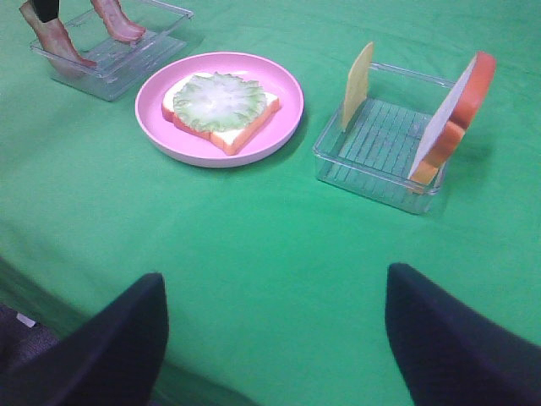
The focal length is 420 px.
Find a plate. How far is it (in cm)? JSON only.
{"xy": [184, 147], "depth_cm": 49.8}
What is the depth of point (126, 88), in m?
0.579
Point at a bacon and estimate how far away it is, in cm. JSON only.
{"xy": [122, 30], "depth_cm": 64.7}
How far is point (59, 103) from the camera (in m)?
0.556
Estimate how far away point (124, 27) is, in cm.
64.6
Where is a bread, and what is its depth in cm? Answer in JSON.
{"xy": [230, 141], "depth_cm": 48.3}
